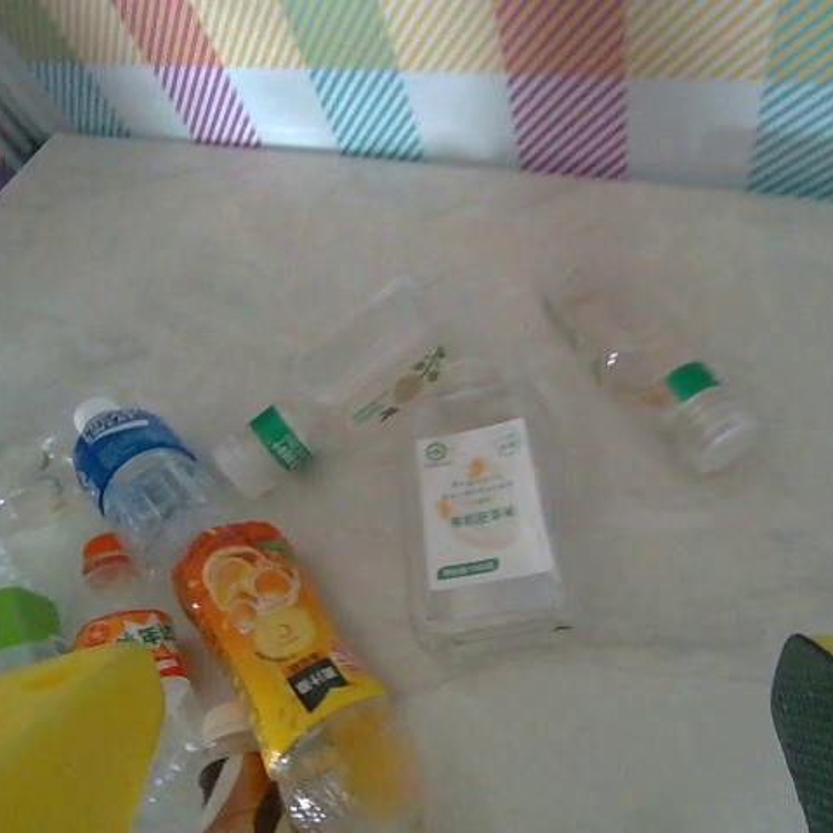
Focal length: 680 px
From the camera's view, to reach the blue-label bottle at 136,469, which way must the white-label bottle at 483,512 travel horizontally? left
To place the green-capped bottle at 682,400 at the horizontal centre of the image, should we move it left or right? left
